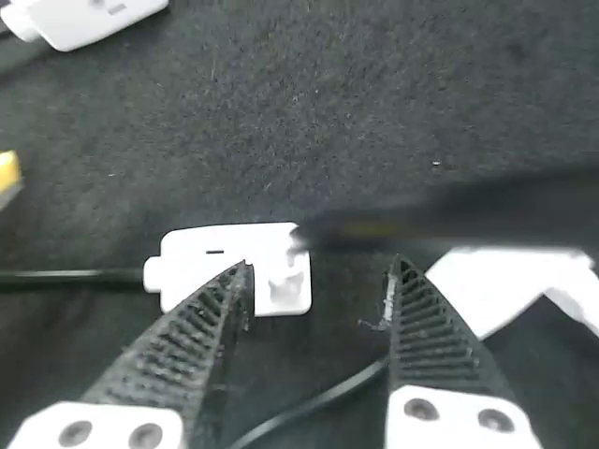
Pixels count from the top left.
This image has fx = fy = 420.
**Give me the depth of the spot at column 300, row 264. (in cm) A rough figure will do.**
14 cm

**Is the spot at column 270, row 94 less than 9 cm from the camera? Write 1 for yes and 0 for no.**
0

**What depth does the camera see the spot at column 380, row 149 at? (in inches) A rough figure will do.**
6 in

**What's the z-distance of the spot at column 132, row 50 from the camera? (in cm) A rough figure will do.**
17 cm

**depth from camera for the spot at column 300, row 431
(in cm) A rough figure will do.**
14 cm

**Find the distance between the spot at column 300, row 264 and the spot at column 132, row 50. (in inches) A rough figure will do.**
4 in

